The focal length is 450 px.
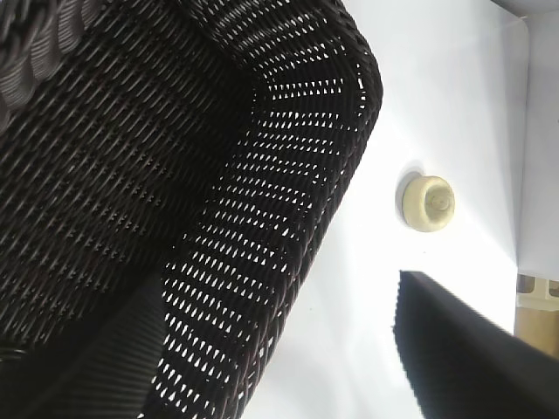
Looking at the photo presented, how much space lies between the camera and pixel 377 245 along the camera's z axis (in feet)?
1.452

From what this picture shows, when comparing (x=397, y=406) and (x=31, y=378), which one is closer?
(x=31, y=378)

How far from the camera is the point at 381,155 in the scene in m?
0.438

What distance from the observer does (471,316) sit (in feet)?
0.321

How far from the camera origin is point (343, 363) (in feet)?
1.366

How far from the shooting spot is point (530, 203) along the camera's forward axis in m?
0.631

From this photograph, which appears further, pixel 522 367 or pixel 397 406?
pixel 397 406

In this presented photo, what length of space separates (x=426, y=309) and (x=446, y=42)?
44.9 centimetres

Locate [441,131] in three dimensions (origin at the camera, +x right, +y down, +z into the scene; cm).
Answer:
(17.1, -7.2, 49.4)

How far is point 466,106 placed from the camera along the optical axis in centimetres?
52.5

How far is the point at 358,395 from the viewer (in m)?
0.434

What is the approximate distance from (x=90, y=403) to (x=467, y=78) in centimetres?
54.4

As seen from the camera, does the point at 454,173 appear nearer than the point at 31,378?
No

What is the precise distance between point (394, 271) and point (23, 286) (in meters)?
0.333

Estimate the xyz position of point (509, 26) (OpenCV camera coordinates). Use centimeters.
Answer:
(28.3, -21.6, 57.3)

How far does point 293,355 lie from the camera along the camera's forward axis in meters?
0.378

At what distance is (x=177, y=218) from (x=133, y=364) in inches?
8.57
